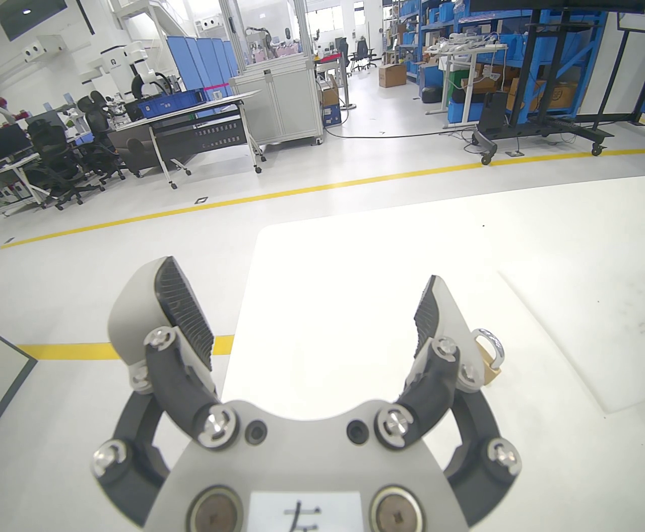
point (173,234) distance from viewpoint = 1.98 meters
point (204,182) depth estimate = 2.69 meters
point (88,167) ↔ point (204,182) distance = 2.24 meters
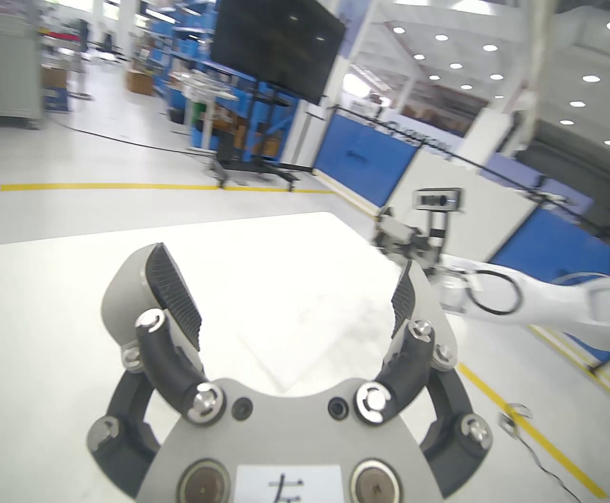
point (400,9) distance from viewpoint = 3.72 meters
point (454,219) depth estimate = 2.66 meters
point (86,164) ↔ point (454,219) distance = 3.75 meters
